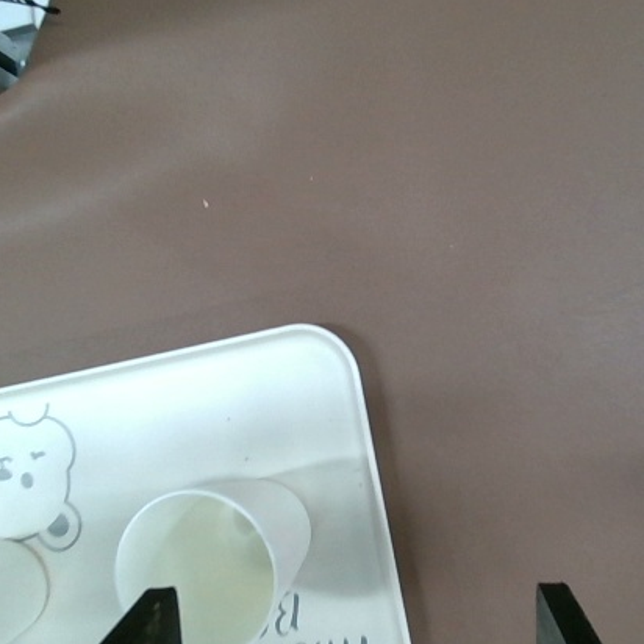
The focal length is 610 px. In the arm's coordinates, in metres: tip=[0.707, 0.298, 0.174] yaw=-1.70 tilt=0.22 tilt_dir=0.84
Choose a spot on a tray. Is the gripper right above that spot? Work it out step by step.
Tray: pixel (266, 404)
Where the gripper would land: (432, 485)
Error right in the picture ≈ -0.094 m
Error up in the picture ≈ 0.046 m
Picture right, in the arm's axes = (cos(yaw), sin(yaw)) = (cos(-1.70), sin(-1.70)) = (-0.129, -0.992)
Picture up, in the arm's axes = (-sin(yaw), cos(yaw)) = (0.992, -0.129)
Move = error right · picture right + error up · picture up = -0.094 · (-0.129, -0.992) + 0.046 · (0.992, -0.129) = (0.058, 0.087) m
Goal = tip + move = (0.707, 0.298) + (0.058, 0.087) = (0.765, 0.385) m
Length of the move = √(0.058² + 0.087²) = 0.105 m
Lined up (within 0.02 m)? 0.105 ≥ 0.02, so no
